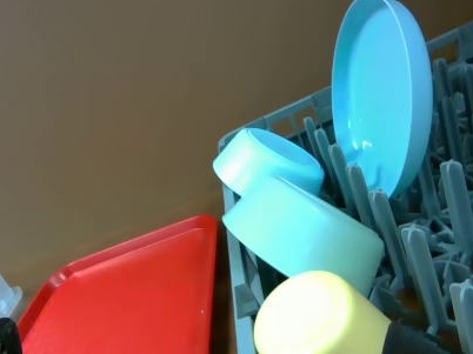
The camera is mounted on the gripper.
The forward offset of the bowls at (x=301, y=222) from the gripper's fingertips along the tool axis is 0.134 m.
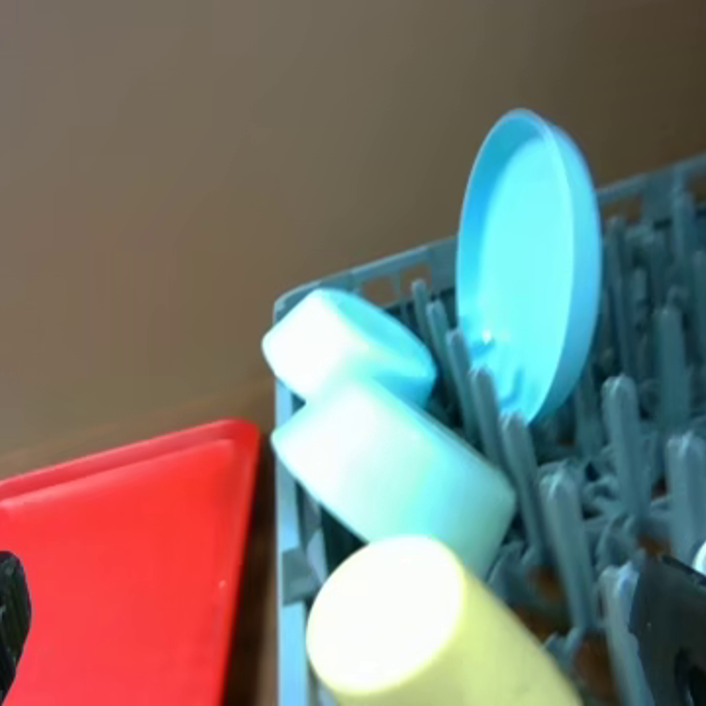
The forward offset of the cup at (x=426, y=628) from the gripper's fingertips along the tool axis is 0.063 m.
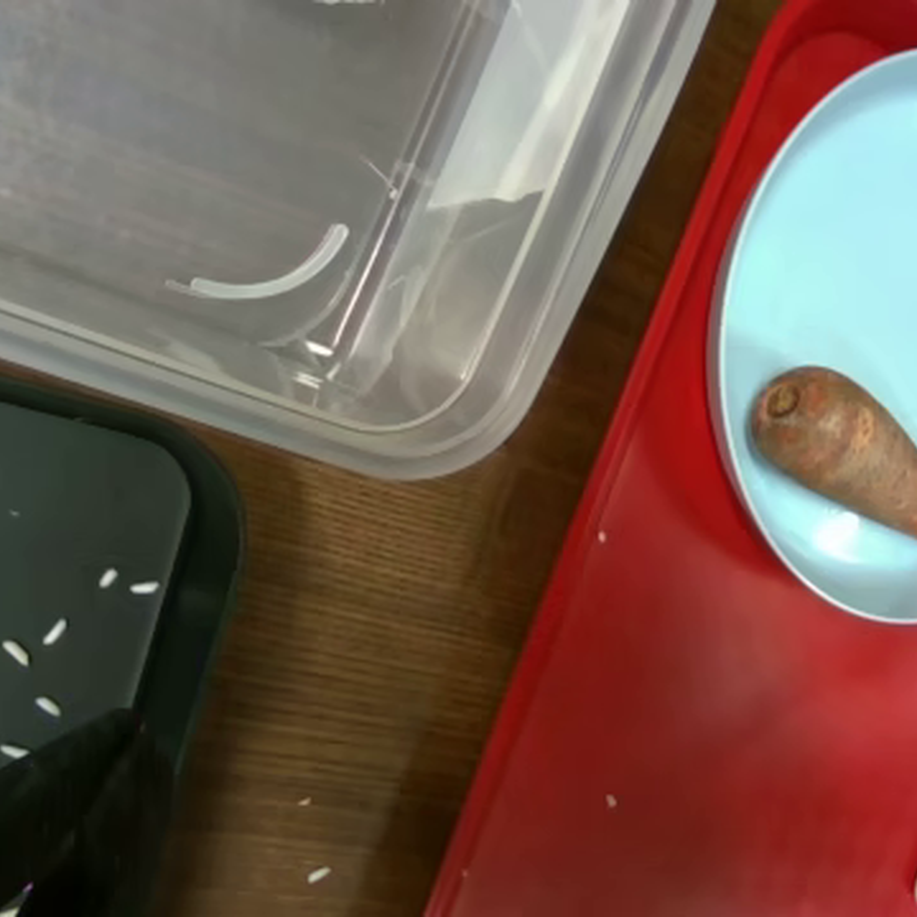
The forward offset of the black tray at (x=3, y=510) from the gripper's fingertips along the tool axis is 0.089 m.
